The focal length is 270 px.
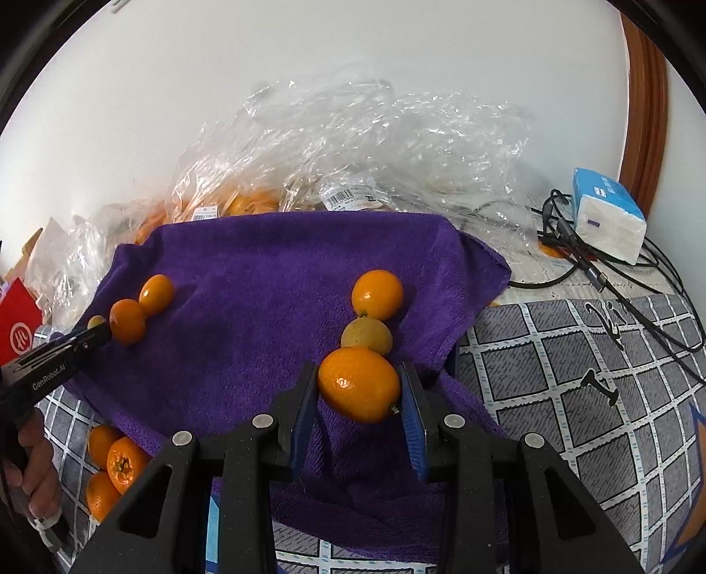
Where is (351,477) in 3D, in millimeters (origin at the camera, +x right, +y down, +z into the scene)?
(-3, 83, 108)

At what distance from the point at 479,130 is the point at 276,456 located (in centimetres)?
29.9

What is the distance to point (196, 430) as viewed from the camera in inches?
5.03

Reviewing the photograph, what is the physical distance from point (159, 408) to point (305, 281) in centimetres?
14.7

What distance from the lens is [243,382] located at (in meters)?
0.150

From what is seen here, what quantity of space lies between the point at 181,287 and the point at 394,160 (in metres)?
0.248

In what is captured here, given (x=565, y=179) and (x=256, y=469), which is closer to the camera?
(x=256, y=469)

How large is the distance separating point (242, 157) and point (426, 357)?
1.039 ft

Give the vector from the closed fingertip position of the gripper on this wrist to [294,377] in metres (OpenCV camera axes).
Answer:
(-0.038, 0.008, 0.021)

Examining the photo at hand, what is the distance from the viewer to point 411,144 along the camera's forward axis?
0.244 m

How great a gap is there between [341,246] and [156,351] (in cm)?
17.8

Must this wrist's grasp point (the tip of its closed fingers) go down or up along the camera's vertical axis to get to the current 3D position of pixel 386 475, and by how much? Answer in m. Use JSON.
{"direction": "down", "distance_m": 0.044}

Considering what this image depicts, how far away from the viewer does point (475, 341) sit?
15.7cm

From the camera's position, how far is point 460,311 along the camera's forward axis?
13.2 centimetres

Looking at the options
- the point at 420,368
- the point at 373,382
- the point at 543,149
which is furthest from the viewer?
the point at 543,149

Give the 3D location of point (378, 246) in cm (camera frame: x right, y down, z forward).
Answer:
(1.6, -4.3, 21.1)

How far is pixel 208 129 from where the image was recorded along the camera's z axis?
241mm

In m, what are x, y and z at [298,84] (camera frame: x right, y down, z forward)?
(-0.075, -0.275, 0.259)

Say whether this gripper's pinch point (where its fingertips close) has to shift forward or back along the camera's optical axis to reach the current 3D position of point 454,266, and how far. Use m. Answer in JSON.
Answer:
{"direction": "forward", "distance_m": 0.030}

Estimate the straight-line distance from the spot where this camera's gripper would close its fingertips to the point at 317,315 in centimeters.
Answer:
6.6

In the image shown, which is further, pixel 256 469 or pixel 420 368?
pixel 420 368

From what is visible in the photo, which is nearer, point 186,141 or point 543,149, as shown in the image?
point 543,149

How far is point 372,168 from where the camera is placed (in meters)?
0.245

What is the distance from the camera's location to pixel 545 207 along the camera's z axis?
0.261 m

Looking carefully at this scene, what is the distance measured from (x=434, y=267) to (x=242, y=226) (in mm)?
182

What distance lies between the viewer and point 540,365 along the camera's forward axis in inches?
5.28

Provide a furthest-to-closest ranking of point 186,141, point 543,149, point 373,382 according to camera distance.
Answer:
point 186,141 > point 543,149 > point 373,382
